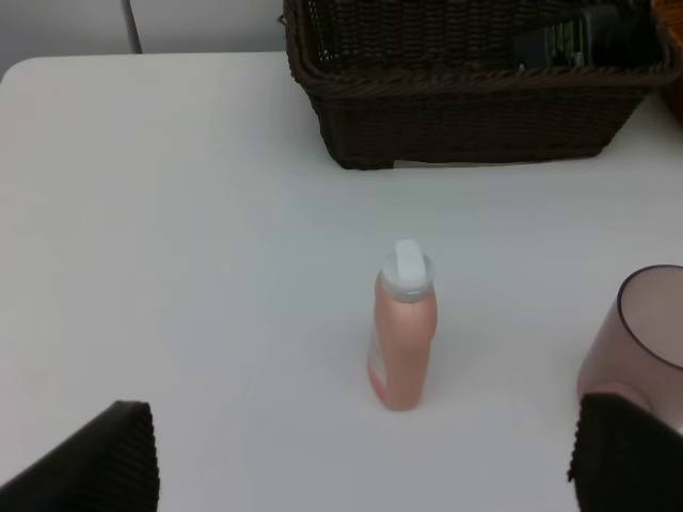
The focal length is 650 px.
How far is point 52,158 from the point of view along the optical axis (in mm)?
536

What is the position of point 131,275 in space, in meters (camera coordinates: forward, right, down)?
(0.462, -0.153, 0.011)

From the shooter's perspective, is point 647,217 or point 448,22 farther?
point 448,22

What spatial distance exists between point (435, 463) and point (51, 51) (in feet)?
1.81

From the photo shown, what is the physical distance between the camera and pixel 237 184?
20.65 inches

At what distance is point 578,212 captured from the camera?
51.5 cm

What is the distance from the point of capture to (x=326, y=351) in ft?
1.40

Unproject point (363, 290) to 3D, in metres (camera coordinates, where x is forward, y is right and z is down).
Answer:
(0.461, 0.012, 0.022)

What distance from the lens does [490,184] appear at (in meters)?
0.53

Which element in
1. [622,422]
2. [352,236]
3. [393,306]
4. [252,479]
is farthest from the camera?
[352,236]

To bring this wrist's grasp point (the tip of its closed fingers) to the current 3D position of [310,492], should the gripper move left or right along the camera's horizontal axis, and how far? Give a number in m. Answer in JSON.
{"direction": "left", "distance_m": 0.024}

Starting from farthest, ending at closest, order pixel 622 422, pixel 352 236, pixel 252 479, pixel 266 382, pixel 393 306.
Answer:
pixel 352 236 > pixel 266 382 > pixel 252 479 > pixel 393 306 > pixel 622 422

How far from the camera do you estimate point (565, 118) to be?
0.50 metres

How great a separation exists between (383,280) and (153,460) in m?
0.23

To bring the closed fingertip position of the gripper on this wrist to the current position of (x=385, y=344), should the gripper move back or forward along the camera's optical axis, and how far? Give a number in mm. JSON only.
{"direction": "forward", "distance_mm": 235}

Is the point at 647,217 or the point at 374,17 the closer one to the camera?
the point at 647,217

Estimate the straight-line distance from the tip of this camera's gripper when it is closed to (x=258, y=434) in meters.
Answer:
0.28

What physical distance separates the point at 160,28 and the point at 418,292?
452mm

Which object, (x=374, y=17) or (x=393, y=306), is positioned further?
(x=374, y=17)

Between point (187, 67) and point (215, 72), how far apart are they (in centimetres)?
2.7

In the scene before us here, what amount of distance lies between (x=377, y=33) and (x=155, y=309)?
1.086 feet

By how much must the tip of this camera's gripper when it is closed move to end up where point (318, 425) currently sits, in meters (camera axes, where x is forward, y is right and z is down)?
(0.271, -0.021, 0.070)

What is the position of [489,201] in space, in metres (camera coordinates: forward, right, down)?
(0.520, 0.114, -0.048)

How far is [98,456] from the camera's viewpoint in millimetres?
97

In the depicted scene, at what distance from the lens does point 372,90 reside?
445mm

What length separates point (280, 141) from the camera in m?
0.56

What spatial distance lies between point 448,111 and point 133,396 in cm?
29.2
